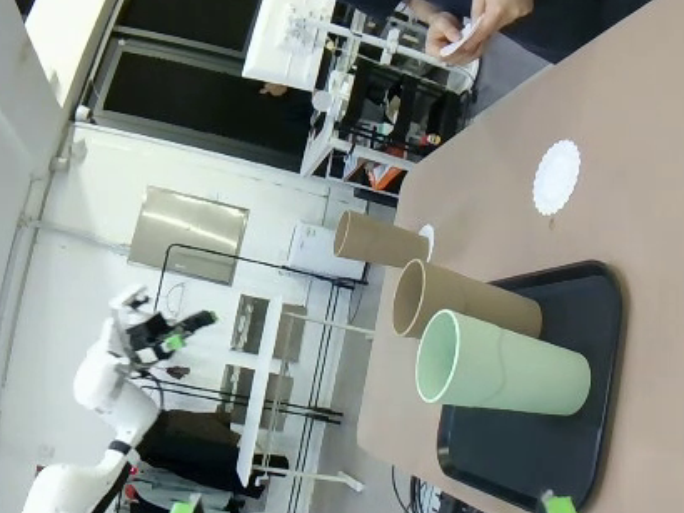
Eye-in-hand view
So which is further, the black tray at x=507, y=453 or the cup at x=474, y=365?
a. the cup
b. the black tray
b
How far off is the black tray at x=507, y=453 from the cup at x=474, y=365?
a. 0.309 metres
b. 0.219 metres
b
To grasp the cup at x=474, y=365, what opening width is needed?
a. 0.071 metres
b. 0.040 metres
a
